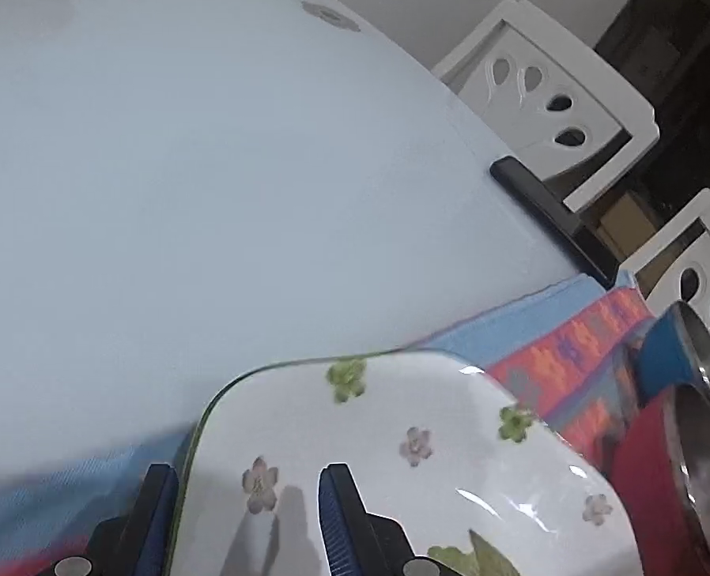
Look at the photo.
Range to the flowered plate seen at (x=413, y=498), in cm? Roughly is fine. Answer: 16 cm.
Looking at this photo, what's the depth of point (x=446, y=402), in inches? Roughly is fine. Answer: 7 in.
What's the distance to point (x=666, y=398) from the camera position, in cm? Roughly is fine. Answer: 21 cm.
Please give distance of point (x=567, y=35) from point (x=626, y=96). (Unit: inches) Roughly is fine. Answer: 6 in.
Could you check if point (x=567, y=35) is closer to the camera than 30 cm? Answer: No.
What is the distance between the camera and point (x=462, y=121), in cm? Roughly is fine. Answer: 52 cm.
